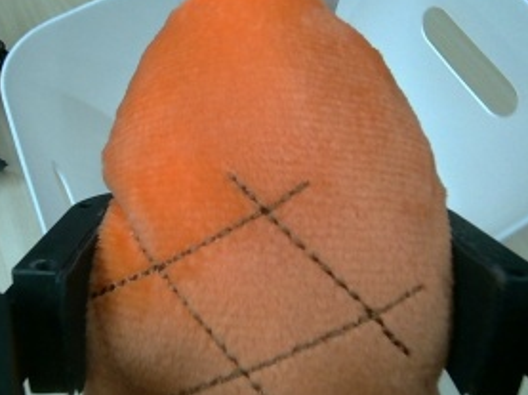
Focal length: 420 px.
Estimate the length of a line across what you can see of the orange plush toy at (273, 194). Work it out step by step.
Actual span ~ 5.7 cm
Edge pixels: (113, 194), (445, 194)
Span in the image = 445 - 113 = 332 px
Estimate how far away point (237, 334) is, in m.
0.06
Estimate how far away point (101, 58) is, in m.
0.24
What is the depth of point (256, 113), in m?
0.06
